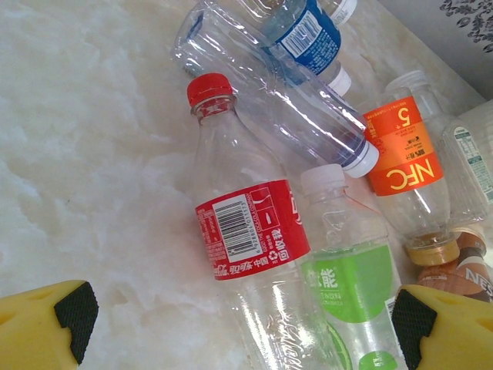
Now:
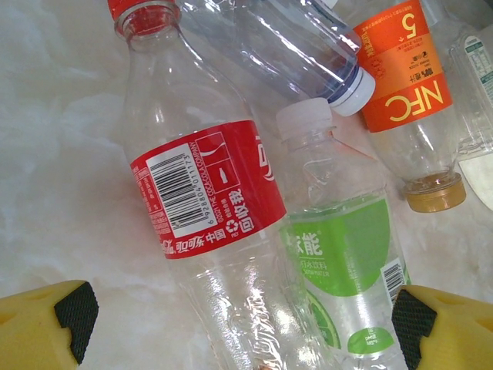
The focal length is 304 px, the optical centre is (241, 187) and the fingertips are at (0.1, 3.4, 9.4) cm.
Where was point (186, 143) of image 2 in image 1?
[243, 194]
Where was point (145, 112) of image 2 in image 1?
[211, 170]
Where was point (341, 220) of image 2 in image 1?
[352, 259]
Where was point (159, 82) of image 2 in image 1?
[221, 149]
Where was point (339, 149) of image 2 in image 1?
[350, 203]
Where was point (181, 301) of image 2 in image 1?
[221, 320]
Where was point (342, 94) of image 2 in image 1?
[352, 161]
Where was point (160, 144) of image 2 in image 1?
[224, 193]
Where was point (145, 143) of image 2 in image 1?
[212, 192]
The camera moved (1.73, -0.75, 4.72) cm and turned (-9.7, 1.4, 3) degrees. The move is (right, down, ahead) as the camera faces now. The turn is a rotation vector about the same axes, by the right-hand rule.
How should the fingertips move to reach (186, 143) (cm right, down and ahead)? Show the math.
Same point in image 1: (243, 194)
Lens distortion: small
With the camera's turn undone = (243, 194) rotated by (9.7, -1.4, -3) degrees = (235, 142)
Parallax in x = 235 - 186 = 49 px
Pixels from centre = 235 - 241 = -6 px
Depth = (focal length * move right - pixels from centre * move ahead) / parallax = (304 * 1.73 - (-6) * 4.72) / 49 = (525.92 - (-28.32)) / 49 = 554.24 / 49 = 11.3 cm
Right of the camera = (x - centre x) * depth / focal length = (186 - 241) * 11.3 / 304 = -2.0 cm
Down from the camera = (y - centre y) * depth / focal length = (143 - 187) * 11.3 / 304 = -1.6 cm
Offset = (right, down, depth) - fingertips = (-2.0, -1.6, 11.3) - (0.1, 3.4, 9.4) = (-2.1, -5.0, 1.9) cm
Between the fingers? no
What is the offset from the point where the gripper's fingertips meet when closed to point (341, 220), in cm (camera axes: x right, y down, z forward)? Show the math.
Same point in image 1: (352, 259)
Lens distortion: small
With the camera's turn undone = (352, 259) rotated by (9.7, -1.4, -3) degrees = (343, 200)
Parallax in y = 200 - 220 = -20 px
Pixels from centre = 200 - 187 = 13 px
Depth = (focal length * move down - pixels from centre * move ahead) / parallax = (304 * (-0.75) - 13 * 4.72) / (-20) = (-228 - 61.36) / (-20) = -289.36 / (-20) = 14.5 cm
Right of the camera = (x - centre x) * depth / focal length = (341 - 241) * 14.5 / 304 = 4.8 cm
Down from the camera = (y - centre y) * depth / focal length = (220 - 187) * 14.5 / 304 = 1.6 cm
Offset = (right, down, depth) - fingertips = (4.8, 1.6, 14.5) - (0.1, 3.4, 9.4) = (4.7, -1.8, 5.1) cm
Between the fingers? no
